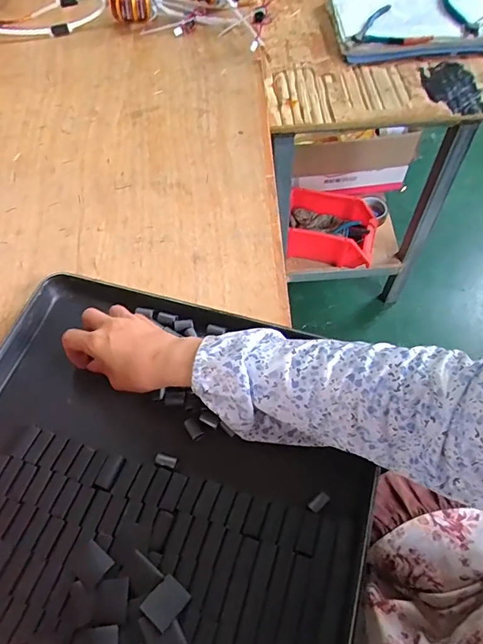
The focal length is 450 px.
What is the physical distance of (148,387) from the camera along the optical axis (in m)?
0.401

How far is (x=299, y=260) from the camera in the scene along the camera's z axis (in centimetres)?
122.4

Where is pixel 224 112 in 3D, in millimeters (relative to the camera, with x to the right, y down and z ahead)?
(-27, -328, 700)

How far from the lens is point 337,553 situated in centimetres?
36.8

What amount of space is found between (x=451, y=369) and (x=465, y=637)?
0.229m

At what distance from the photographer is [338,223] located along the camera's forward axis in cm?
123.6

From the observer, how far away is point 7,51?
2.657 feet

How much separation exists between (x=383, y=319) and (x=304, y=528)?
3.542 ft

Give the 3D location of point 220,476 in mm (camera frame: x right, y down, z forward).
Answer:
(-19, 139, 403)

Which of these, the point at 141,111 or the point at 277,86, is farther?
the point at 277,86

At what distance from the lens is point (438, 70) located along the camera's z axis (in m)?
0.821

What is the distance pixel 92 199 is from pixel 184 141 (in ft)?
0.549

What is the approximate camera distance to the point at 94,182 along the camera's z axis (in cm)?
63.0

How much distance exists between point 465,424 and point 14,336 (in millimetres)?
443

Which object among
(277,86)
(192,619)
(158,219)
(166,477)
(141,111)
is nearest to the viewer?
(192,619)

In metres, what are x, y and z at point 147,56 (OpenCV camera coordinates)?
(-0.166, -0.468, 0.788)

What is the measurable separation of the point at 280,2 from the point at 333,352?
951 millimetres

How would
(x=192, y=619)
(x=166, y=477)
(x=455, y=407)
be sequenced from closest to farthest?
(x=455, y=407), (x=192, y=619), (x=166, y=477)

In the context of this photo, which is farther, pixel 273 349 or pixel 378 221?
pixel 378 221

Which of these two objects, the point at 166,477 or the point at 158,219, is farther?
the point at 158,219

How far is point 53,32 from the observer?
2.743ft

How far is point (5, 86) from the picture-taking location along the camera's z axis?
0.762 meters

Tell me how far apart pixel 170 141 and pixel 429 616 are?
0.664 m
